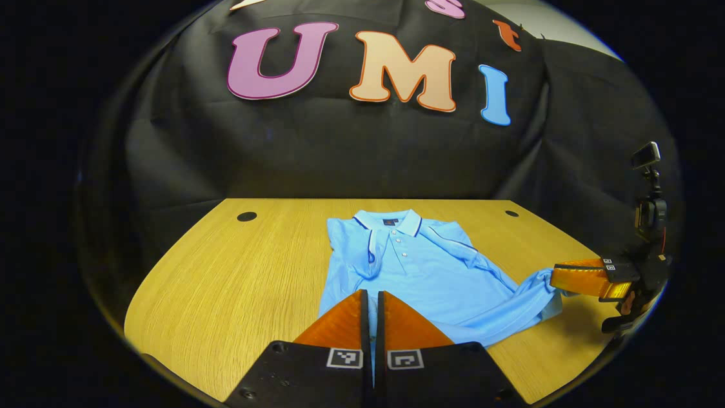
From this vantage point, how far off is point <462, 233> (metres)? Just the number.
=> 0.413
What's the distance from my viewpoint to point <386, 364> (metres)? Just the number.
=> 0.059
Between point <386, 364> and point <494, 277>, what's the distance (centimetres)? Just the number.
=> 30.1
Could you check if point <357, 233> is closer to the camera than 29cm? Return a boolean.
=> false
